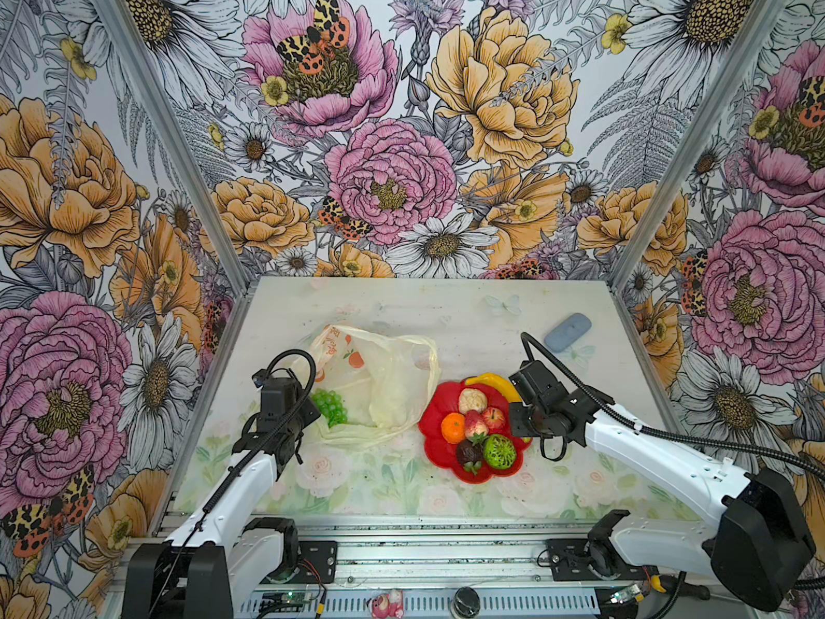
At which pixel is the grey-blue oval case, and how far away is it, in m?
(570, 330), 1.088 m
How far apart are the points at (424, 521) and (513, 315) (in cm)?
61.7
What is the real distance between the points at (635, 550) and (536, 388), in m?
0.283
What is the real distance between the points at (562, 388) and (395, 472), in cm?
42.2
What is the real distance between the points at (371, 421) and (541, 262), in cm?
71.9
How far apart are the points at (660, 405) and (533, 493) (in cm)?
42.8
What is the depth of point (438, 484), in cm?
85.4
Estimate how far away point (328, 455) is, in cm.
89.1
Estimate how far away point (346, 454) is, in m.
0.892
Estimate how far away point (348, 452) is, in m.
0.896
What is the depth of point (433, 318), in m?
1.164
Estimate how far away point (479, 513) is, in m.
0.816
